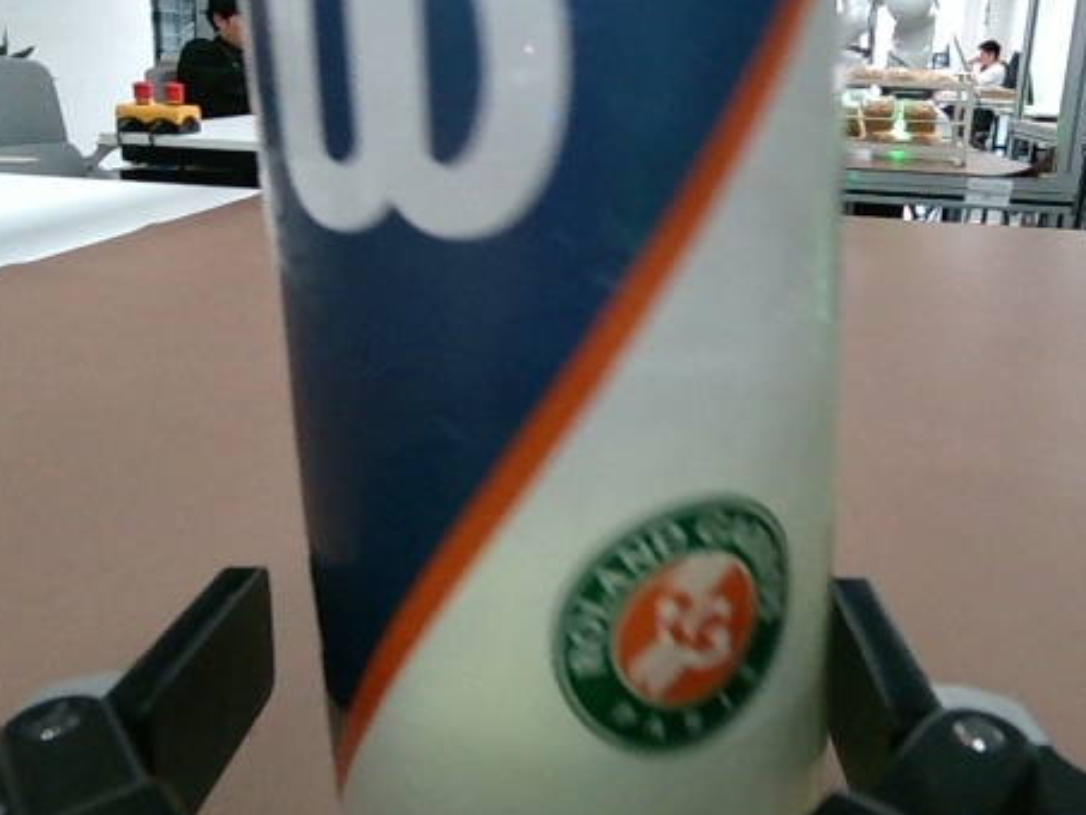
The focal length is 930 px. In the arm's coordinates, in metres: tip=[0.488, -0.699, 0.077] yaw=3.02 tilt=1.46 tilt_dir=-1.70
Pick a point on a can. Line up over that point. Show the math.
Can: pixel (550, 293)
Where the gripper would land: below the picture
Error right in the picture ≈ 0.002 m
Error up in the picture ≈ -0.057 m (measured parallel to the ground, though from here the point appears above the landing spot)
Picture right, in the arm's axes = (cos(yaw), sin(yaw)) = (cos(3.02), sin(3.02)) = (-0.993, 0.121)
Picture up, in the arm's axes = (-sin(yaw), cos(yaw)) = (-0.121, -0.993)
Move = error right × picture right + error up × picture up = 0.002 × (-0.993, 0.121) + (-0.057) × (-0.121, -0.993) = (0.005, 0.057) m
Goal = tip + move = (0.488, -0.699) + (0.005, 0.057) = (0.493, -0.642) m
Distance to move = √(0.005² + 0.057²) = 0.057 m
Lined up before the move (within 0.02 m)? 0.057 ≥ 0.02, so no
